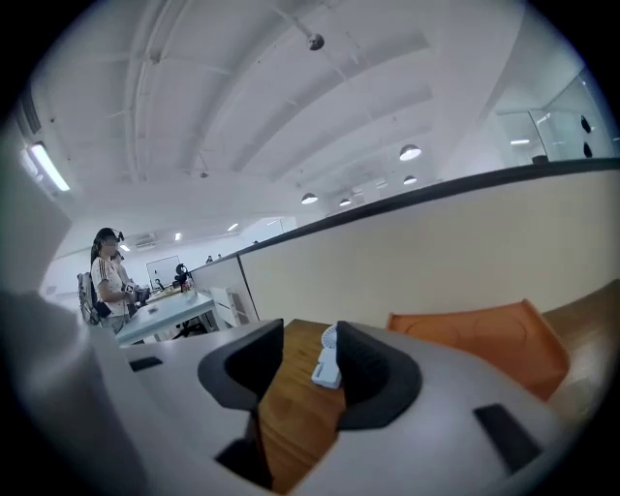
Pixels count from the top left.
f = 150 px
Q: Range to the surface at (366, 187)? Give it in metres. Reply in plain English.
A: Seen from the camera, the surface at (366, 187) lies at a depth of 5.09 meters.
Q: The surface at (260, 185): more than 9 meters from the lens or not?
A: Nope
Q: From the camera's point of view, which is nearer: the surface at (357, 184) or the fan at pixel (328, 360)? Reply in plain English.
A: In the depth comparison of the surface at (357, 184) and the fan at pixel (328, 360), the closer one is the fan at pixel (328, 360).
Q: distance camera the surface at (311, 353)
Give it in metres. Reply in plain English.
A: The distance from the camera to the surface at (311, 353) is 0.29 meters.
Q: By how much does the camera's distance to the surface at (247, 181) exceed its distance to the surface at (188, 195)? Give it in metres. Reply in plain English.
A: Relative to the camera, the surface at (247, 181) is deeper than the surface at (188, 195) by 1.11 meters.
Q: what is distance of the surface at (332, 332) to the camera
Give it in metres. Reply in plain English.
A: The z-distance from the camera to the surface at (332, 332) is 0.29 meters.
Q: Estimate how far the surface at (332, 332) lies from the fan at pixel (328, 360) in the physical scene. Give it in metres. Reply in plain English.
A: From the fan at pixel (328, 360) to the surface at (332, 332) it is 0.07 meters.
